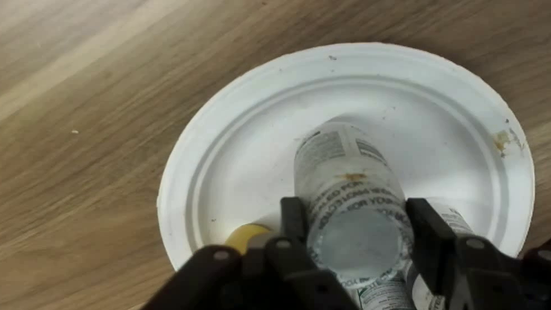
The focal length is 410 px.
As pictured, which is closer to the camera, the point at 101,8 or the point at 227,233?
the point at 101,8

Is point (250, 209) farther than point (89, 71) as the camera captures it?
Yes

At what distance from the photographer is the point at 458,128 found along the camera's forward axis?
0.734 ft

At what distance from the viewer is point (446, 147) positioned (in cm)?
23.6

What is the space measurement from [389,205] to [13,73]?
0.21 m

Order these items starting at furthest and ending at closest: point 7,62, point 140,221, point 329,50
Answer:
point 140,221 → point 7,62 → point 329,50

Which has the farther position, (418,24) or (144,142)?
(144,142)

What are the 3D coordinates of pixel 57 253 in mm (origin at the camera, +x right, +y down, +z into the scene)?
(-148, 67, 279)

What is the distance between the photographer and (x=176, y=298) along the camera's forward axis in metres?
0.10

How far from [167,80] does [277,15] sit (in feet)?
0.23

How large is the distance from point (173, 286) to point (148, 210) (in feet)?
0.56

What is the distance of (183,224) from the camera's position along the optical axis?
0.24 meters

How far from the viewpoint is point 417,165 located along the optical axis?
24.3 centimetres

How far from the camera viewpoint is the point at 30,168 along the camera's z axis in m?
0.25

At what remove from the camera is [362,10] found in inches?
8.30

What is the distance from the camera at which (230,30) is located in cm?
21.7

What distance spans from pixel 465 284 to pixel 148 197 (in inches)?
8.04

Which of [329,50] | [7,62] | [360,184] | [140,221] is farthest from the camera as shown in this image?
[140,221]

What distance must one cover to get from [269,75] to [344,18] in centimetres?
5.0

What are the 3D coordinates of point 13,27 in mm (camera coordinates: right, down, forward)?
(-138, -67, 220)

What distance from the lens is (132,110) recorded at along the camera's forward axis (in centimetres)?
23.7

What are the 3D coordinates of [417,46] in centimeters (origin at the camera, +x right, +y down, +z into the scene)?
(7.5, -5.7, 21.7)

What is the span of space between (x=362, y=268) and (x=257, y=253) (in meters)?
0.05
